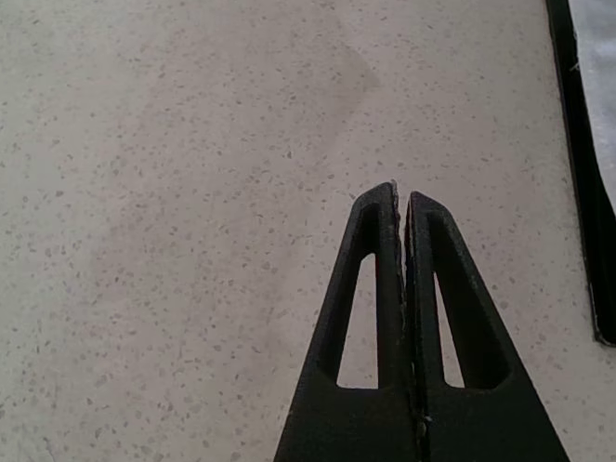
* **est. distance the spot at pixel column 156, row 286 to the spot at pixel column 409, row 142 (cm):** 17.5
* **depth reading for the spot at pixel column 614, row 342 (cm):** 30.4
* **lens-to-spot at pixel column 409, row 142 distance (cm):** 37.6
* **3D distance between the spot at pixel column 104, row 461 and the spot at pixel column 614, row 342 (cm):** 26.3
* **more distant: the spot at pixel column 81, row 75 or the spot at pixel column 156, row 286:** spot at pixel column 81, row 75
